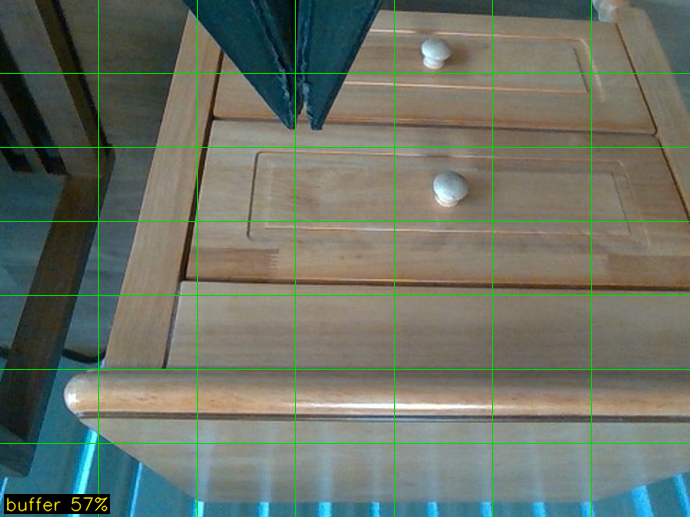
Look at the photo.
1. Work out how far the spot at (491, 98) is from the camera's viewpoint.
47.9cm
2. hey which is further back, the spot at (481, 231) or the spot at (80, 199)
The spot at (80, 199)
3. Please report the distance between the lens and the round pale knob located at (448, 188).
40.6cm
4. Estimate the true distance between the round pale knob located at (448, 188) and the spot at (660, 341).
17.5cm
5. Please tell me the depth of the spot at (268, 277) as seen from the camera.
38.7cm
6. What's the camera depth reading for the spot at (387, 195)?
42.1cm
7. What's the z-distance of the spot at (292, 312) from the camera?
37.3cm
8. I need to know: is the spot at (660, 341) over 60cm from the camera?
No
